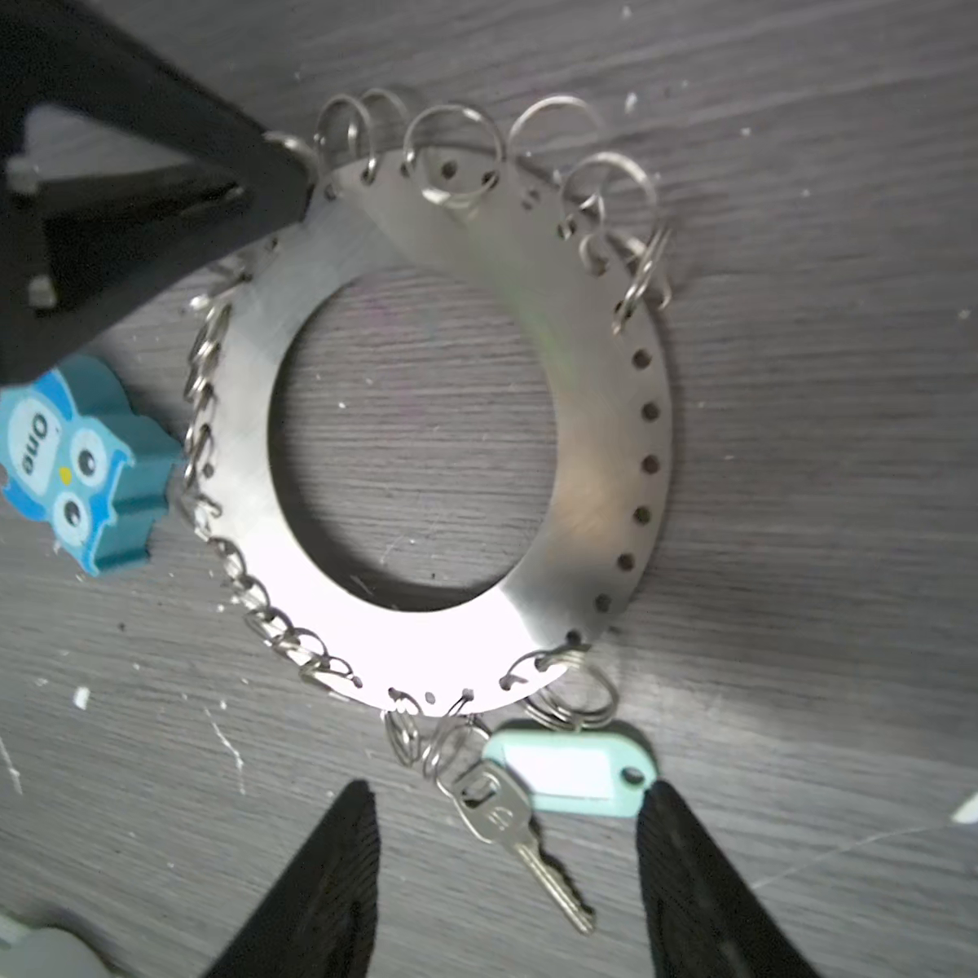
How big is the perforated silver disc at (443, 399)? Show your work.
Real span ≈ 12.5 cm
Edge pixels: (416, 700), (461, 211)
Apparent span = √((461 − 416)² + (700 − 211)²) = 491 px
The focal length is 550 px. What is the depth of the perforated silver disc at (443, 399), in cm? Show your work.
Depth = focal length × real span ÷ apparent span = 550 × 12.5 ÷ 491 = 14.0 cm
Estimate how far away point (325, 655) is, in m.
0.167
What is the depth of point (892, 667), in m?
0.118
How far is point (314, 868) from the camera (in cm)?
7.2
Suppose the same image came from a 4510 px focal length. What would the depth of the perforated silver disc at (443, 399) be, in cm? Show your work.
Depth = focal length × real span ÷ apparent span = 4510 × 12.5 ÷ 491 = 114.8 cm
